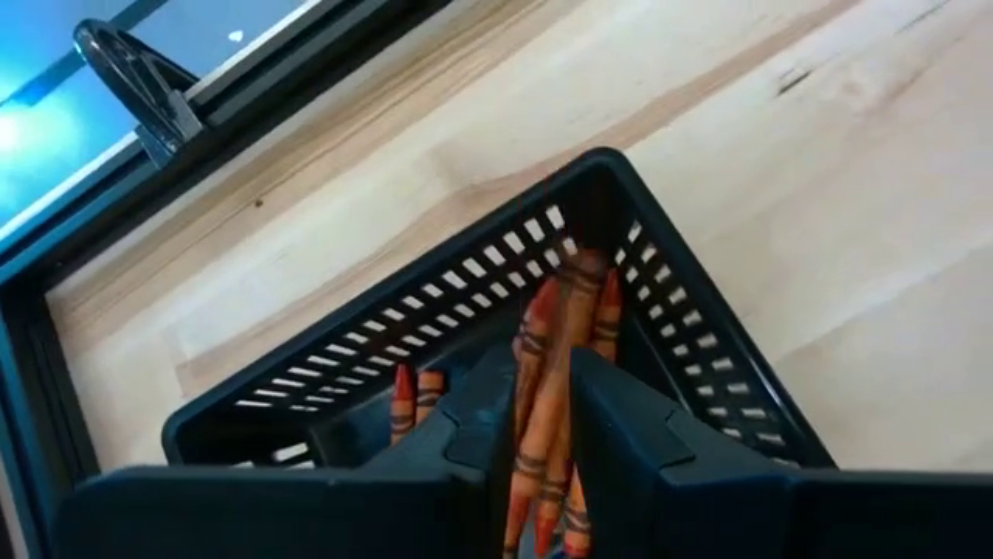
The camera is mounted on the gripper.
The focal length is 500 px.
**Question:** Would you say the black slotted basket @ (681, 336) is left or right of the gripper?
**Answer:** right

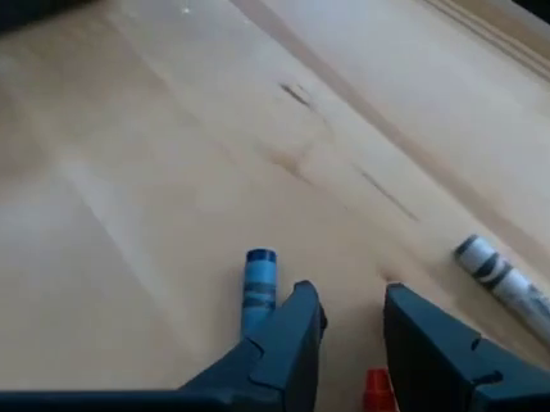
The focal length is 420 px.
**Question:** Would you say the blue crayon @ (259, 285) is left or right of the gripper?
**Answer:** left

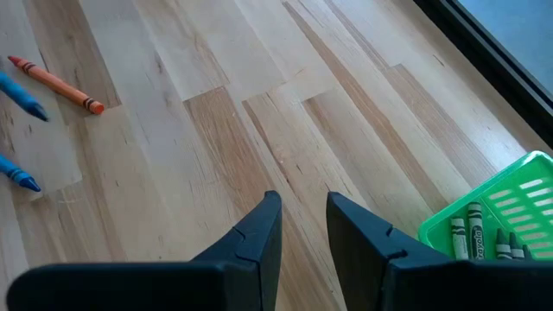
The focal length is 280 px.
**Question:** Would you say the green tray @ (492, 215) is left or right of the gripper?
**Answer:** right

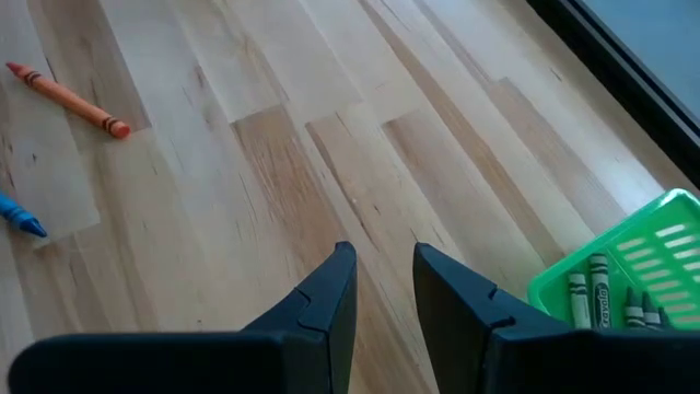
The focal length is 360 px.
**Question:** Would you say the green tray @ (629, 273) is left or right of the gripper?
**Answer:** right

